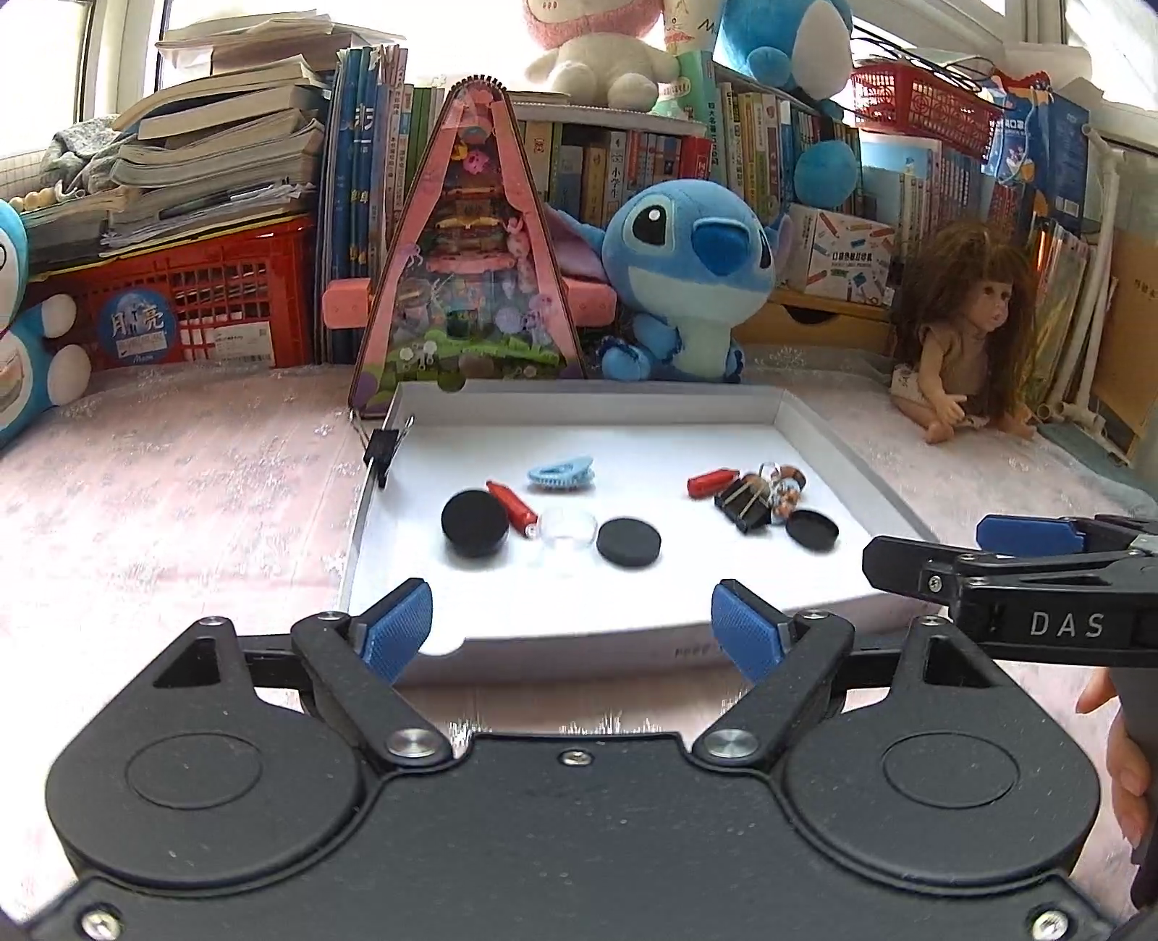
Not the length, the width: how wide is the black lid at pixel x=476, y=524?
A) 9 millimeters
B) 31 millimeters
C) 17 millimeters
B)
Please compute the straight-line distance between the doll at pixel x=967, y=292 and the black lid at pixel x=476, y=524.
A) 516 millimeters
B) 969 millimeters
C) 275 millimeters
D) 1818 millimeters
A)
The black lid at pixel x=476, y=524 vs the doll at pixel x=967, y=292, which is nearer the lens?
A) the doll
B) the black lid
B)
